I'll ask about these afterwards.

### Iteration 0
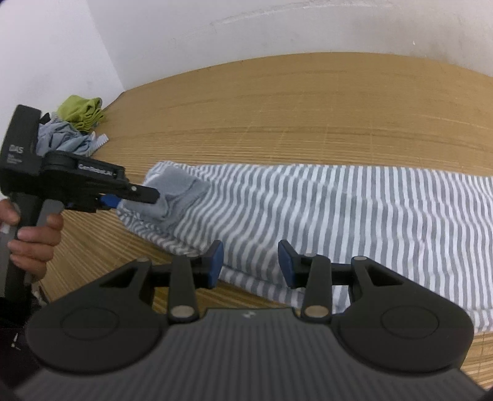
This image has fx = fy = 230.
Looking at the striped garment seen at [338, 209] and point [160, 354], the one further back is the striped garment seen at [338, 209].

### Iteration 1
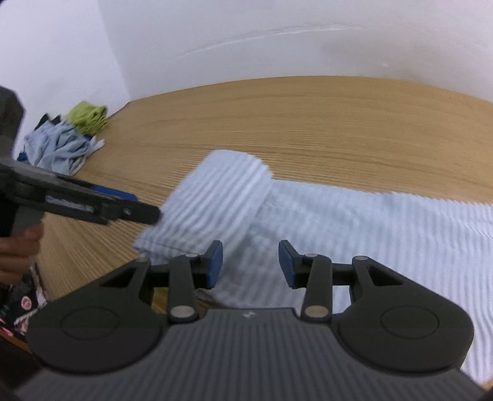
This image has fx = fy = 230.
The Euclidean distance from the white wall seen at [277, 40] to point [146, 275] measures 74 cm.
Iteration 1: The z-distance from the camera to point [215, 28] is 59 cm.
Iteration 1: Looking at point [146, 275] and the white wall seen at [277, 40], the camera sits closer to point [146, 275].

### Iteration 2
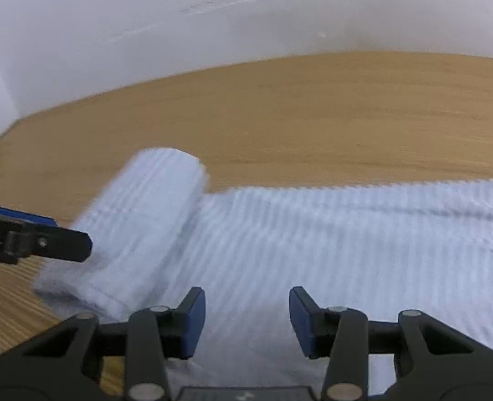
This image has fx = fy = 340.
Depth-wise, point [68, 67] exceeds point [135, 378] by 82 cm.
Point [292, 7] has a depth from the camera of 67 cm.
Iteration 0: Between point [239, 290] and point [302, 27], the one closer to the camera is point [239, 290].
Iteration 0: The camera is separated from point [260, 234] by 20 cm.
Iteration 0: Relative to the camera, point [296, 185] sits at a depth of 22 cm.
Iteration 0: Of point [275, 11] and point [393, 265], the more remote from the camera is point [275, 11].
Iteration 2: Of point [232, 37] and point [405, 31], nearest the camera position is point [405, 31].
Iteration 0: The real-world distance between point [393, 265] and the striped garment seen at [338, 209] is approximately 7 cm.
